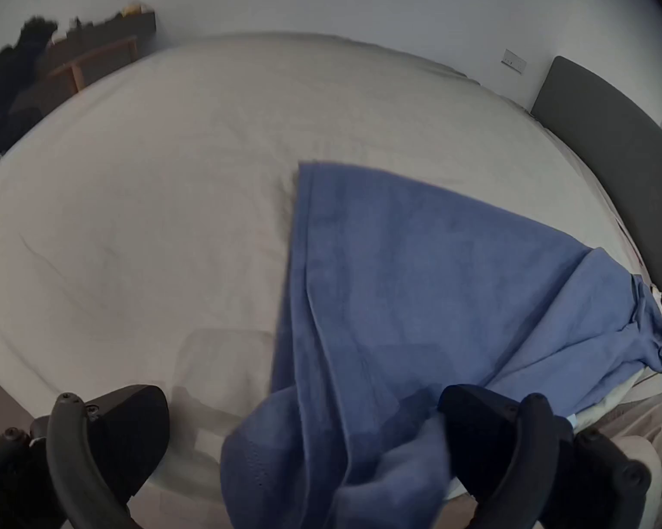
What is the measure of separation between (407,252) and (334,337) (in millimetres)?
69

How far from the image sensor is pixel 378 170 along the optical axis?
18.1 cm

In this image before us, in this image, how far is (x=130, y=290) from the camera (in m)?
0.100

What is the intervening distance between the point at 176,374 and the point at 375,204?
5.74 inches

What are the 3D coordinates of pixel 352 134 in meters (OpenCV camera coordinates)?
(0.023, -0.126, 0.218)

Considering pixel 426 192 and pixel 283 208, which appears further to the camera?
pixel 426 192

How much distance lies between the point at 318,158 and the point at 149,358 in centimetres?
17.7

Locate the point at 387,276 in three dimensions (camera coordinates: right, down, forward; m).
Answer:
(0.031, 0.006, 0.131)

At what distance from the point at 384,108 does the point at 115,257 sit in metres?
0.333

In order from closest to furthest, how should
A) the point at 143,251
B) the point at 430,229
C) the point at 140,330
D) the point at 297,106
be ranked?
the point at 140,330 < the point at 143,251 < the point at 430,229 < the point at 297,106

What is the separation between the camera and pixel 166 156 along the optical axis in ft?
0.530

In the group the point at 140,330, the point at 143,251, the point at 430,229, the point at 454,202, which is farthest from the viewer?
the point at 454,202

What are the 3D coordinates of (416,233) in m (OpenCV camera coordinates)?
(0.055, -0.020, 0.151)

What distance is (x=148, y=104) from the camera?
0.730 ft

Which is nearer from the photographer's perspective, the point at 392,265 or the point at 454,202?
the point at 392,265

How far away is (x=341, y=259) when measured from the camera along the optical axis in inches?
5.20

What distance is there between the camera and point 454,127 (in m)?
0.305

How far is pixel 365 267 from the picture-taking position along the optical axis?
13.1 centimetres

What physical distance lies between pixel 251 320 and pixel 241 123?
0.196 meters

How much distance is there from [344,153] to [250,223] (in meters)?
0.109

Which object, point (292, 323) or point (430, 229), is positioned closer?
point (292, 323)

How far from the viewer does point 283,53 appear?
44.3 cm

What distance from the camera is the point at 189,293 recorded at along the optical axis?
0.351 ft
